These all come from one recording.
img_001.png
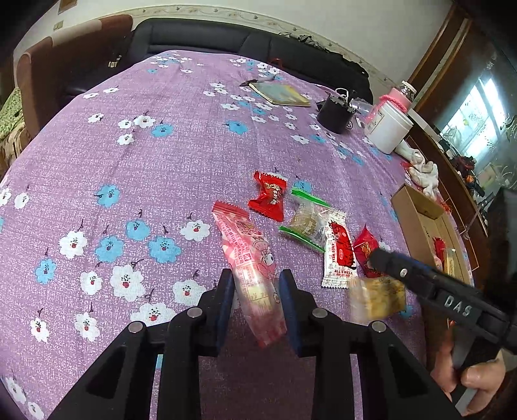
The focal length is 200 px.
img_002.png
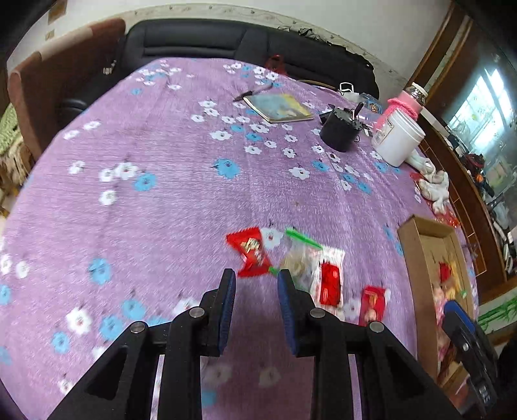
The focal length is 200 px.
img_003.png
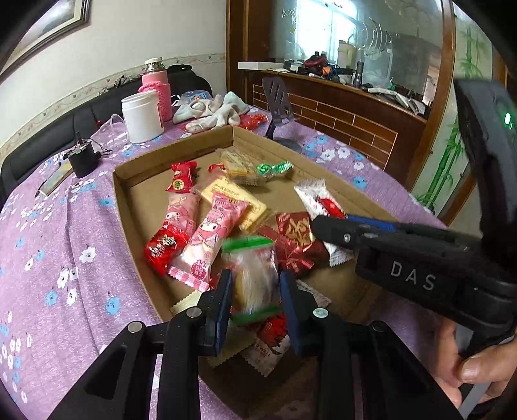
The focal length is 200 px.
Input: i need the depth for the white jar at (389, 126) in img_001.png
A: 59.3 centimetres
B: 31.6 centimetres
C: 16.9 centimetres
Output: B
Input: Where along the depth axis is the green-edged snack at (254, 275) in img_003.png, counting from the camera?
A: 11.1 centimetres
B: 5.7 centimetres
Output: A
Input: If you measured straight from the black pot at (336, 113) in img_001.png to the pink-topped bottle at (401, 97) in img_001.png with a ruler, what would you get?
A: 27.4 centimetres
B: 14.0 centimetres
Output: A
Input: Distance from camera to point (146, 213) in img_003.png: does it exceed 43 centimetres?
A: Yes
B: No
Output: B
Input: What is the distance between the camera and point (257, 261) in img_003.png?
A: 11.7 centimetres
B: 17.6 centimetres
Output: A
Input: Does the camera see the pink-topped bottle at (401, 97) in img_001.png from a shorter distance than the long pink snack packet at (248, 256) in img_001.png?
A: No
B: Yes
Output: A
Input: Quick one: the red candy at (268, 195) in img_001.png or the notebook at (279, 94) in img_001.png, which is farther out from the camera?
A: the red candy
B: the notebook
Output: B
